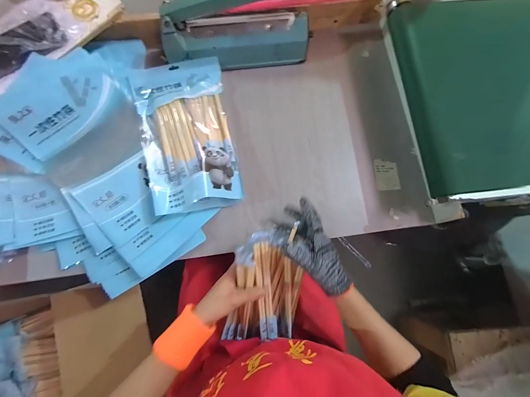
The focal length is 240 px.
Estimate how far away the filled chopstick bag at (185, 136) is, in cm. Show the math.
Edge pixels: (173, 63), (201, 210)
Actual span ≈ 30.0 cm
Span in pixels = √((201 - 173)² + (210 - 63)²) = 150 px
Depth = focal length × actual span / span in pixels = 240 × 30.0 / 150 = 48.0 cm
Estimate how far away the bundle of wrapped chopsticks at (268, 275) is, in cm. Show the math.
Edge pixels: (295, 222), (274, 339)
Actual span ≈ 21.0 cm
Span in pixels = √((295 - 274)² + (339 - 222)²) = 119 px
Depth = focal length × actual span / span in pixels = 240 × 21.0 / 119 = 42.4 cm
